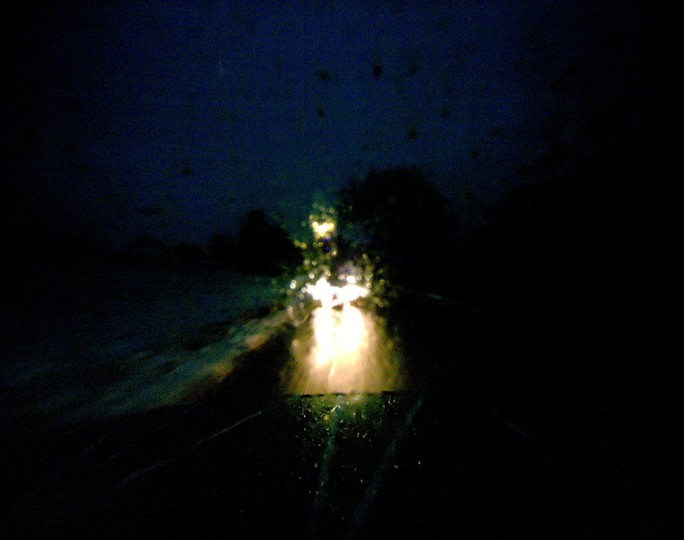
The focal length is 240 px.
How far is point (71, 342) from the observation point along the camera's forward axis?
5924mm

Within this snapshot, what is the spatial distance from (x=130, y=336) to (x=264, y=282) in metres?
26.7

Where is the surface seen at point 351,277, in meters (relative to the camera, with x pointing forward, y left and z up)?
(11.82, -0.42, -0.23)

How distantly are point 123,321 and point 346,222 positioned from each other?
30.3 m

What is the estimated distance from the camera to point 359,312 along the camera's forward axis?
373 inches

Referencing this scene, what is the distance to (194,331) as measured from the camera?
7557 mm

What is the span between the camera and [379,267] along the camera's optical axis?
49.4 meters

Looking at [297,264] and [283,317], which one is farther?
[297,264]

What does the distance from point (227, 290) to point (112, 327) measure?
12868 millimetres

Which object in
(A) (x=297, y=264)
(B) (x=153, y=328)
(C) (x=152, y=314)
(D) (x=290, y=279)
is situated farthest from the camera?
(A) (x=297, y=264)

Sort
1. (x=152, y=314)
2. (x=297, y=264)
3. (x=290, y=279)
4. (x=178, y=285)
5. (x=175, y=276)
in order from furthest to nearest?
(x=297, y=264), (x=290, y=279), (x=175, y=276), (x=178, y=285), (x=152, y=314)

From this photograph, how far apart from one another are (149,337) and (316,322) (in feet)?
15.2

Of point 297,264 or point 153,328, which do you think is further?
point 297,264

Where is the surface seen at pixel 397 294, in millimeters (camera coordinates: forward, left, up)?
(17959, -4069, -1598)

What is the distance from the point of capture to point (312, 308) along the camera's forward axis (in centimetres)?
1075

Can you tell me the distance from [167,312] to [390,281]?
2909 centimetres

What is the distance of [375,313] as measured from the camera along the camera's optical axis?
910cm

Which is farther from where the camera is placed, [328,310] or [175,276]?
[175,276]

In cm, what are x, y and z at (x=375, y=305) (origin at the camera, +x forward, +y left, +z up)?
(1129, -150, -156)

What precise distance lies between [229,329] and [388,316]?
5.36 meters

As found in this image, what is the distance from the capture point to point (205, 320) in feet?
30.2

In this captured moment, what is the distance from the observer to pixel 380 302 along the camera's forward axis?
41.4 ft

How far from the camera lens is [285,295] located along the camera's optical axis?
19.7 metres
